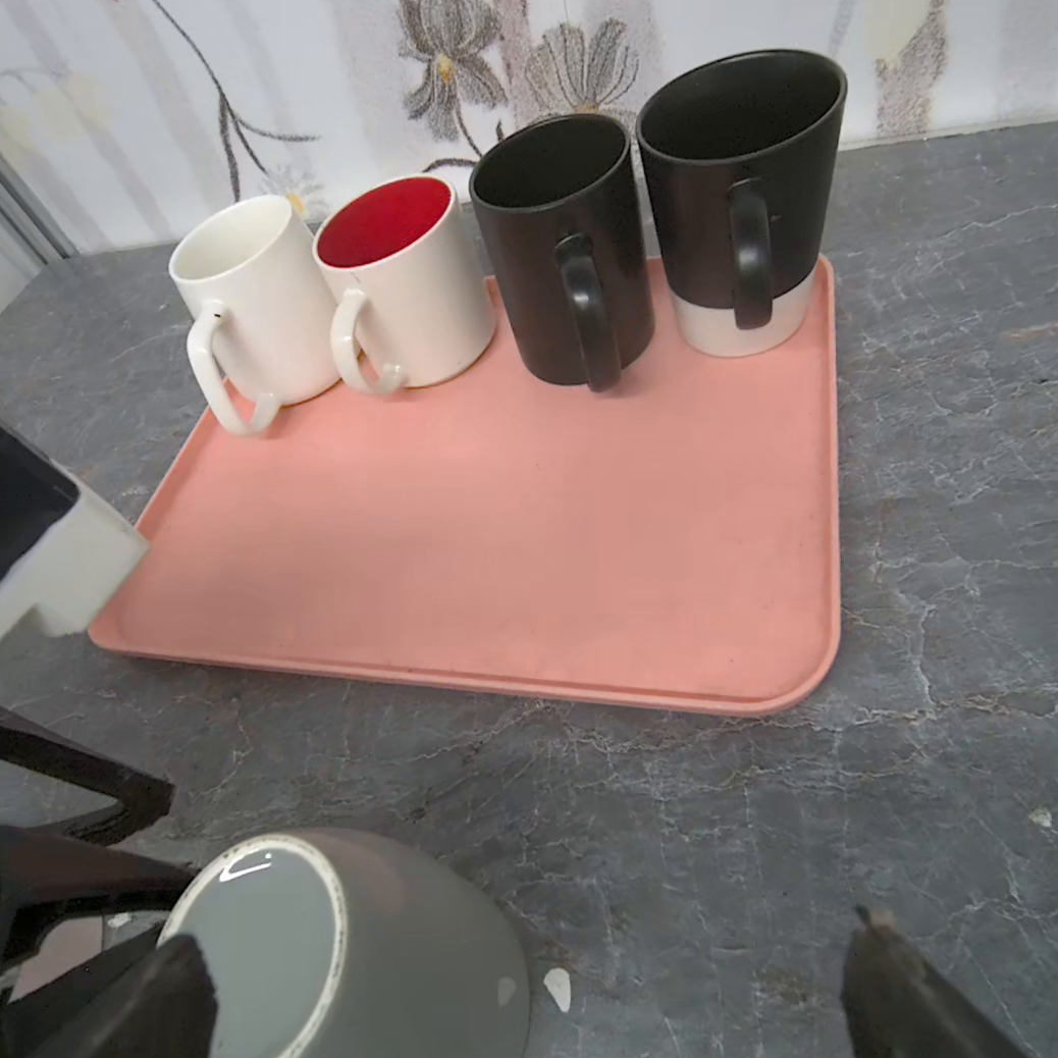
(1) If this photo were printed as a transparency, would the mug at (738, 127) appear on the left or right when viewed face-up?
Solution: right
(2) Which image half, right or left, should the arm drop a lid in so it is on the other side from the mug?
Solution: left
